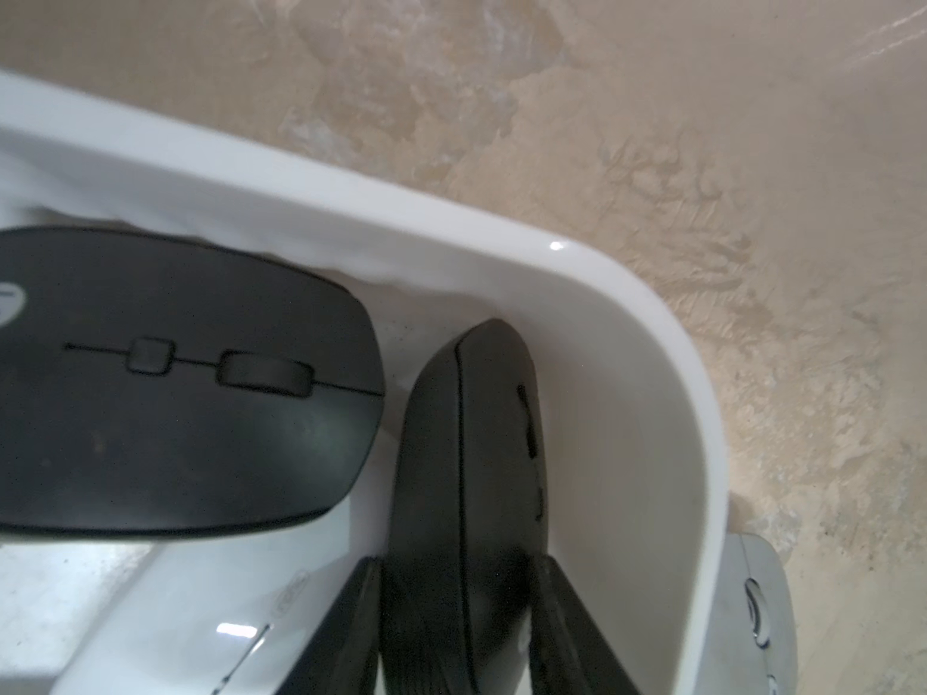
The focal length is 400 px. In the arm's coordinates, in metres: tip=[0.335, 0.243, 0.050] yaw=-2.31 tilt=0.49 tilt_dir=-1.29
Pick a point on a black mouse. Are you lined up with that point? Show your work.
Black mouse: at (135, 385)
Where the gripper would land: (459, 583)
Gap right in the image ≈ -0.062 m
Gap up in the image ≈ 0.045 m
Image right, in the arm's axes = (cos(yaw), sin(yaw)) = (cos(-2.31), sin(-2.31)) = (-0.674, -0.739)
Image up, in the arm's axes = (-sin(yaw), cos(yaw)) = (0.739, -0.674)
Move = gap right × image right + gap up × image up = -0.062 × (-0.674, -0.739) + 0.045 × (0.739, -0.674) = (0.075, 0.015) m
New position = tip + move = (0.335, 0.243) + (0.075, 0.015) = (0.410, 0.258) m
Length of the move = √(0.075² + 0.015²) = 0.076 m
Lined up (within 0.02 m)? 0.076 ≥ 0.02, so no
